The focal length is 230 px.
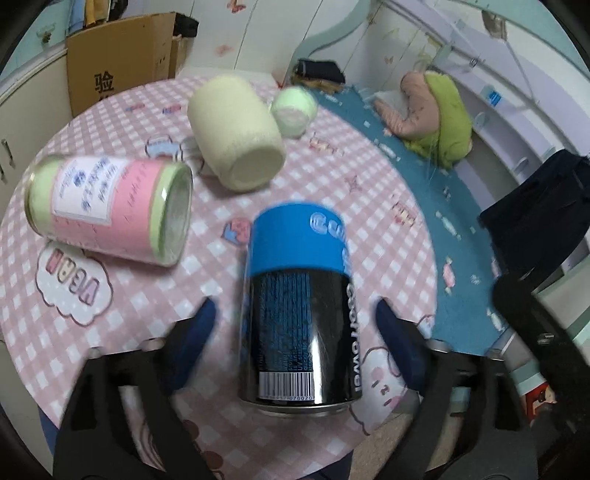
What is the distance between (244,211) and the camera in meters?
0.195

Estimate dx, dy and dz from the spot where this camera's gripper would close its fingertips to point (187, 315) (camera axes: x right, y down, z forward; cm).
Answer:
(-7.2, 1.7, 0.2)

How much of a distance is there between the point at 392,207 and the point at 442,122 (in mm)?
1261

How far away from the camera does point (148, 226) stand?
9.9 cm

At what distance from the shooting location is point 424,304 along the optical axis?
20.0cm

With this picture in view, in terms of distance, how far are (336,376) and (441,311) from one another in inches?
26.33

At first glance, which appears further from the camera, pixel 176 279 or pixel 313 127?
pixel 313 127

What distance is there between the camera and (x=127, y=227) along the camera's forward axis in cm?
9.6

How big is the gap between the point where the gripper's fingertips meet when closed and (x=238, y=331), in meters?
0.047

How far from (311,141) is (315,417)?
31.2 cm

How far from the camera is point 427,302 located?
203mm

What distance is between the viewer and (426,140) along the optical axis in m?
1.126

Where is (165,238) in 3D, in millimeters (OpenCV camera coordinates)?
(-74, 0, 115)

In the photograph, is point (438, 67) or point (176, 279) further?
point (438, 67)

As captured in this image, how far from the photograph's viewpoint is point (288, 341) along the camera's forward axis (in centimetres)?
8.7

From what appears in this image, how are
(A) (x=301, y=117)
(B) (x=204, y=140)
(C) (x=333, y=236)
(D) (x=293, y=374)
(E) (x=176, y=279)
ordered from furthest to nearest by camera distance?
(A) (x=301, y=117) > (B) (x=204, y=140) > (E) (x=176, y=279) > (C) (x=333, y=236) > (D) (x=293, y=374)

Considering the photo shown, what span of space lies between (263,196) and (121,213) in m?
0.135

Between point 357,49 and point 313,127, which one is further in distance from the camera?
point 357,49

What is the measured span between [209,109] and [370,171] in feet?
0.753

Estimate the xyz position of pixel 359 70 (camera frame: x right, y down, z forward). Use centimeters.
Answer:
(50.4, -132.0, 137.9)

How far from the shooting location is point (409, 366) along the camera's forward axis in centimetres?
6.6

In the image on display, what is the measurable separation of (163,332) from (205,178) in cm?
14.4

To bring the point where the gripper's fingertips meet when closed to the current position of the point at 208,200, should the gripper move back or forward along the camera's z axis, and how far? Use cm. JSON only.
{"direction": "forward", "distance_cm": 5.7}

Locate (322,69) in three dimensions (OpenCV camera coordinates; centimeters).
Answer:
(17.5, -108.1, 115.5)

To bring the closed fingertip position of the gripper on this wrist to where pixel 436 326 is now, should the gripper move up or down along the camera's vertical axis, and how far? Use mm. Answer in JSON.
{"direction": "down", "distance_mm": 221}

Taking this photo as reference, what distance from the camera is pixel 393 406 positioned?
13.3 centimetres

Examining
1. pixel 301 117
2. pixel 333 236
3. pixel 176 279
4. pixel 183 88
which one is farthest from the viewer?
pixel 183 88
